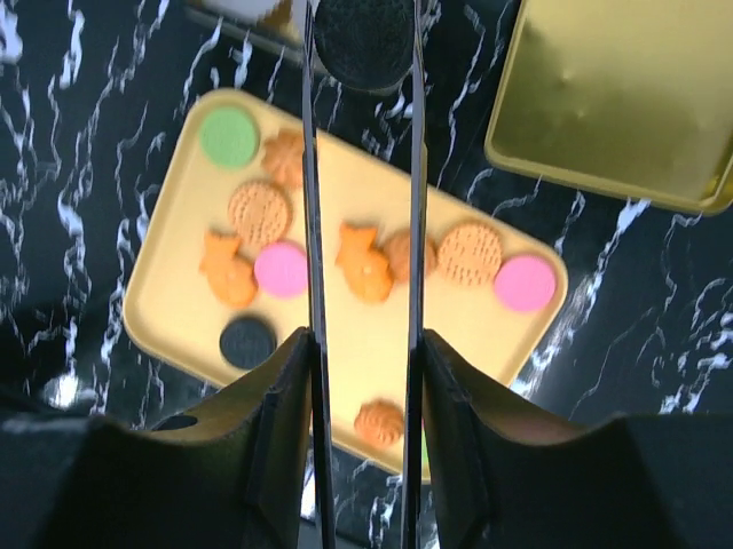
If some code reports x(the black cookie at pixel (247, 342)) > x(the orange swirl cookie at pixel (380, 422)) for this photo, which way across the image, left or right, does its x-axis run?
=> Left.
If the aim is to nudge the green cookie at pixel (230, 137) so it ends up further from the orange swirl cookie at pixel (380, 422), should the gripper contact the green cookie at pixel (230, 137) on its right or left side from the camera's perspective?
=> Right.
Which way should the gripper move sideways to back away from the black cookie at pixel (247, 342), right or left, from the camera's view?
=> Right.
